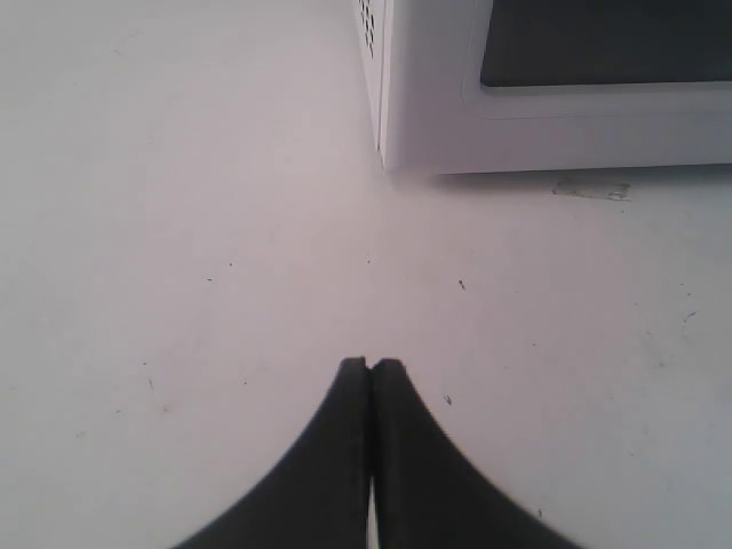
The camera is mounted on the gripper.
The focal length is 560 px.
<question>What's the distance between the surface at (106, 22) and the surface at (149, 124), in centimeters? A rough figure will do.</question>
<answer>About 17 cm.</answer>
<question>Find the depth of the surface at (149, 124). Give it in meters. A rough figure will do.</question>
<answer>About 0.32 m.</answer>
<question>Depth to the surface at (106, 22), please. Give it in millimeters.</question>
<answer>About 434 mm.</answer>
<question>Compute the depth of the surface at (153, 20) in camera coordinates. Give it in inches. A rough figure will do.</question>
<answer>About 17 in.</answer>
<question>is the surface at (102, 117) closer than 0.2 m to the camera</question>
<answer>No.</answer>
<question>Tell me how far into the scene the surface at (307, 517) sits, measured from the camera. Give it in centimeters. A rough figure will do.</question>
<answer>About 6 cm.</answer>
